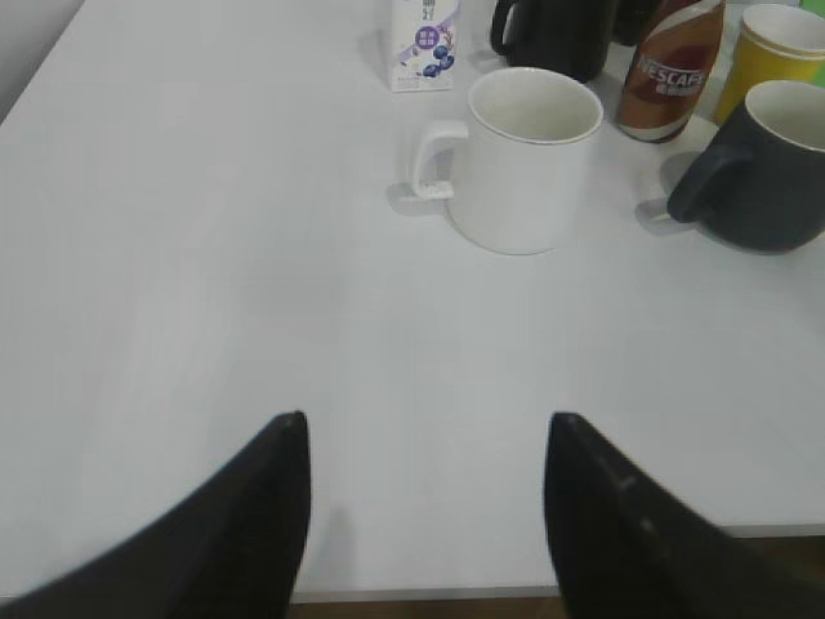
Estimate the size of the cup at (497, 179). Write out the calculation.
Physical size ≈ 11.6 cm
Endpoints: (477, 242), (533, 68)
Size in the image = √((533 - 477)² + (242 - 68)²) = 183 px
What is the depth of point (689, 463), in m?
0.317
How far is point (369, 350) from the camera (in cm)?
35.4
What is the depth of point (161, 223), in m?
0.414
